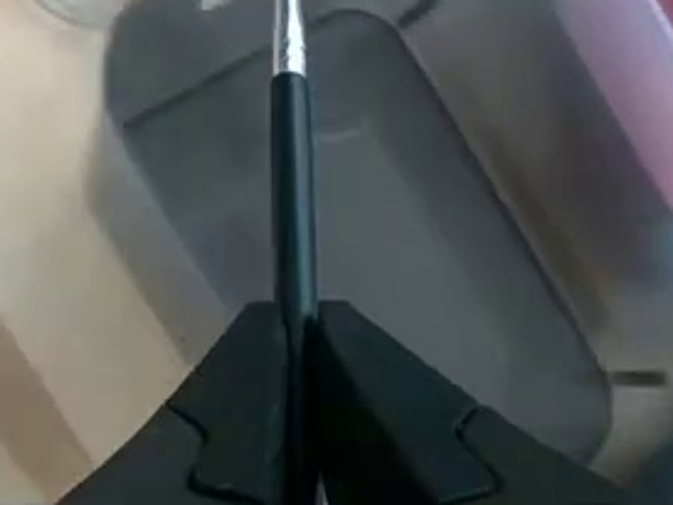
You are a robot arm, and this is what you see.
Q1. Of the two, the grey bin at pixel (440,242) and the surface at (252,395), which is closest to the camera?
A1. surface at (252,395)

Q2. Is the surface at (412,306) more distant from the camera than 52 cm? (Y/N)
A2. N.

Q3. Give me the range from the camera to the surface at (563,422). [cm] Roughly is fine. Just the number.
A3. 29

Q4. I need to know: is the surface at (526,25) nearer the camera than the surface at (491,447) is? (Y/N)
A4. N.

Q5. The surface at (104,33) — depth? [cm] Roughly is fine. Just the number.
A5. 23

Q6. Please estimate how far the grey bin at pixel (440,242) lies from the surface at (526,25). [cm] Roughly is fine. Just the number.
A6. 7

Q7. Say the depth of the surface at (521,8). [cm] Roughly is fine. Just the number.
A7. 24

